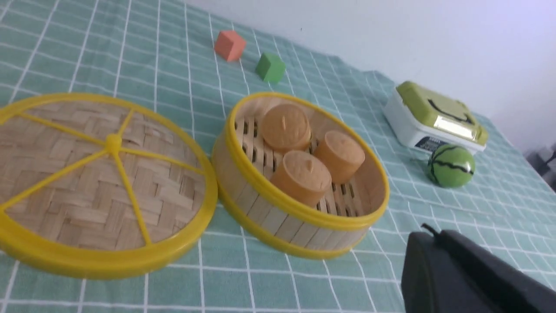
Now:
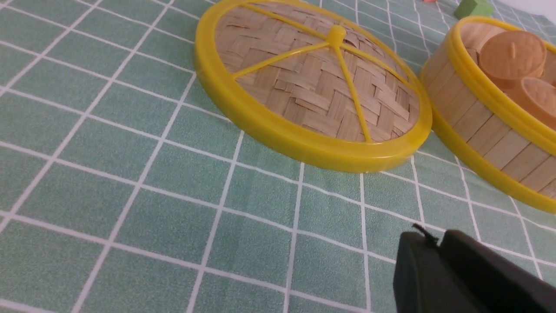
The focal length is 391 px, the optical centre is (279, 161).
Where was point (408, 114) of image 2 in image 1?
[192, 202]
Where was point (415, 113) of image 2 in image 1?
[199, 199]
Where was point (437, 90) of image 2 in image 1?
[221, 171]
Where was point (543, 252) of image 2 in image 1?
[307, 301]
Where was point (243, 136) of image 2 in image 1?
[18, 267]
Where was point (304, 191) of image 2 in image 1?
[84, 311]
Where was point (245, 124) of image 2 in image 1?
[19, 255]
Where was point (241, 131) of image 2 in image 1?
[16, 261]
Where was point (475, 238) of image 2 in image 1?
[250, 305]
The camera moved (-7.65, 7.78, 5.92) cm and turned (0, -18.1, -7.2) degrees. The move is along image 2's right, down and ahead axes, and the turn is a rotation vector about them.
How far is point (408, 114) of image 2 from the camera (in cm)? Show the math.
Match in image 1: (192, 202)
Lens distortion: small
With the camera's turn undone = (192, 202) rotated by (0, 18.1, 7.2) degrees = (312, 198)
Disparity in x = 312 - 408 = -96 px
Pixels from centre = 312 - 279 = 33 px
Depth = (focal length · move right - pixels from centre · move ahead) / disparity = (391 · (-7.65) - 33 · 5.92) / (-96) = (-2991.15 - 195.36) / (-96) = -3186.51 / (-96) = 33.2 cm
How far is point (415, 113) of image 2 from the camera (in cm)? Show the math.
Match in image 1: (199, 199)
Lens distortion: small
With the camera's turn undone = (199, 199) rotated by (0, 18.1, 7.2) degrees = (319, 196)
Disparity in x = 319 - 415 = -96 px
Pixels from centre = 319 - 279 = 40 px
Depth = (focal length · move right - pixels from centre · move ahead) / disparity = (391 · (-7.65) - 40 · 5.92) / (-96) = (-2991.15 - 236.8) / (-96) = -3227.95 / (-96) = 33.6 cm
